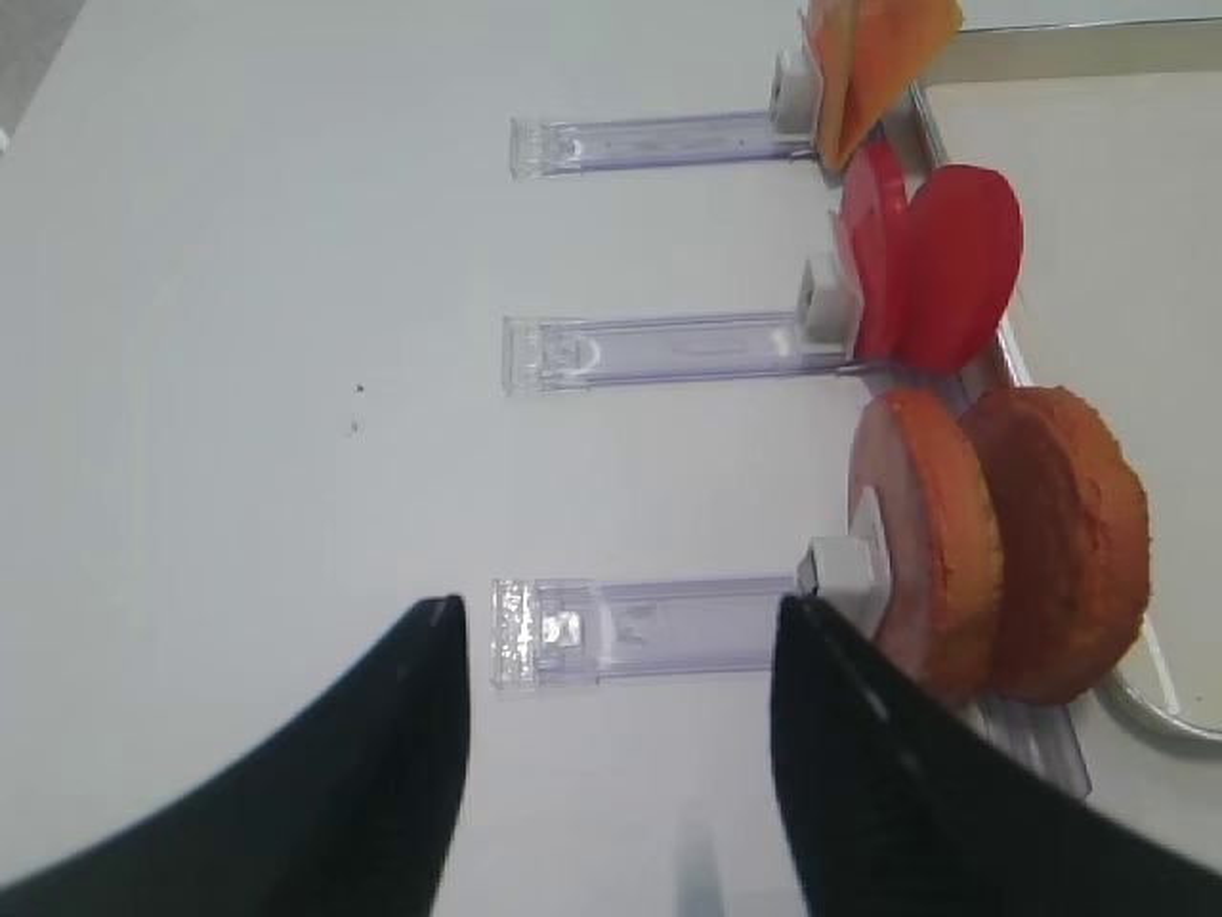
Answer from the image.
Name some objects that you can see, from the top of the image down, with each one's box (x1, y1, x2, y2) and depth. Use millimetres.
1. beige tray: [913, 19, 1222, 743]; 467 mm
2. clear plastic rail: [510, 109, 813, 180]; 487 mm
3. red oval toy food: [840, 139, 907, 359]; 349 mm
4. red oval toy food: [897, 164, 1023, 373]; 337 mm
5. clear plastic rail: [502, 311, 869, 395]; 404 mm
6. brown round toy food: [962, 388, 1149, 703]; 244 mm
7. brown round toy food: [850, 390, 1002, 707]; 240 mm

